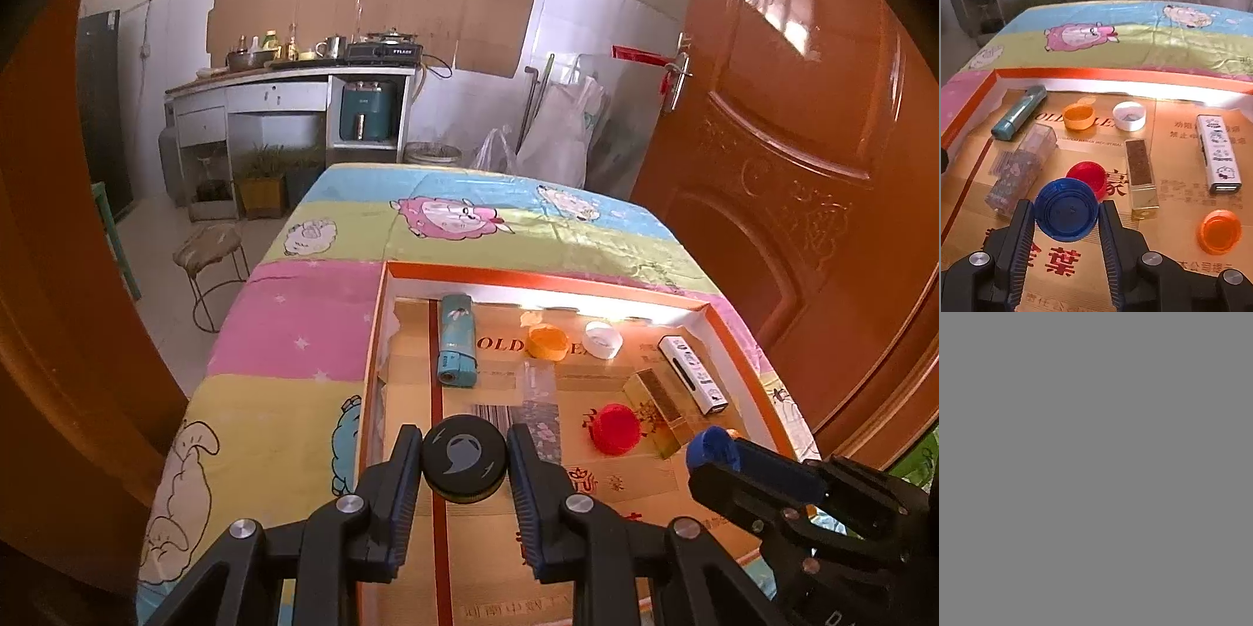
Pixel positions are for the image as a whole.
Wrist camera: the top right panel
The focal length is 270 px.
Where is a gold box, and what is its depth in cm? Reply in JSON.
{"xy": [1141, 172], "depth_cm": 18.2}
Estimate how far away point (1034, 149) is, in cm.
21.1
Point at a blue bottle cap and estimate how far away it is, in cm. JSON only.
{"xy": [1067, 210], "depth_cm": 12.3}
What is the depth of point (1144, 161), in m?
0.188
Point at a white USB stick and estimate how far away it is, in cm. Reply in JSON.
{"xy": [1218, 153], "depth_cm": 18.8}
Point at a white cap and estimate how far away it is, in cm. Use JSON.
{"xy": [1128, 115], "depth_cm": 24.1}
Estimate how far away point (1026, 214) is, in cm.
10.8
